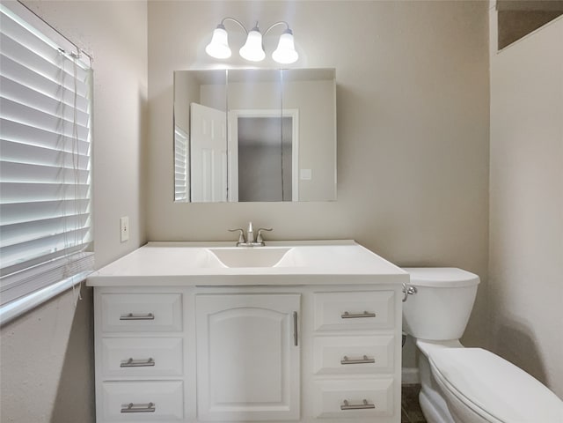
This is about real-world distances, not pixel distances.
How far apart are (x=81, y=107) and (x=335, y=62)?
1271 mm

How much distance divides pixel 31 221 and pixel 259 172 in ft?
3.40

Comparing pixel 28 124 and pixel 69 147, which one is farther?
pixel 69 147

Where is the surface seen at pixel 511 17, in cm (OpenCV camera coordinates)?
(124, -105, 164)

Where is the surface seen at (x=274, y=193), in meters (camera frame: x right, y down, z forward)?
(-0.04, -0.10, 1.66)

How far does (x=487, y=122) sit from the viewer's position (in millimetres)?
1707

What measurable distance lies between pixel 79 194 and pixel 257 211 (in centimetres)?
87

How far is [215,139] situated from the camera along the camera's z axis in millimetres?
1641

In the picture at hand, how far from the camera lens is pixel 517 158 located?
1.53m

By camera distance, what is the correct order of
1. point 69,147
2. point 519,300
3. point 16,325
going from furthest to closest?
1. point 519,300
2. point 69,147
3. point 16,325

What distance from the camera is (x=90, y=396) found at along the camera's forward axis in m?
1.08

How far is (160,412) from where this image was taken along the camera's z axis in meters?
1.09

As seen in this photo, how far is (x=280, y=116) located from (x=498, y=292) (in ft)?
5.06

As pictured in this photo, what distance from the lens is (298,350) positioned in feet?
3.61

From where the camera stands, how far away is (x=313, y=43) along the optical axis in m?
1.68

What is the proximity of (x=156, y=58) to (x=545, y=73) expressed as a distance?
190cm

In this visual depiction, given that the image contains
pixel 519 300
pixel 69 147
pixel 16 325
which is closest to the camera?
pixel 16 325

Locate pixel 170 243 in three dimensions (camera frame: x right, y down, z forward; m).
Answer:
(-0.61, 0.18, 1.66)

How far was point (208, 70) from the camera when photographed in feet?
5.35

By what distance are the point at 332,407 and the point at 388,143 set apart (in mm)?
1316

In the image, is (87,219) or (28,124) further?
(87,219)

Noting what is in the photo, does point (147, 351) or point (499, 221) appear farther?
point (499, 221)

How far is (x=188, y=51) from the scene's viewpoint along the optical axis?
5.47 feet
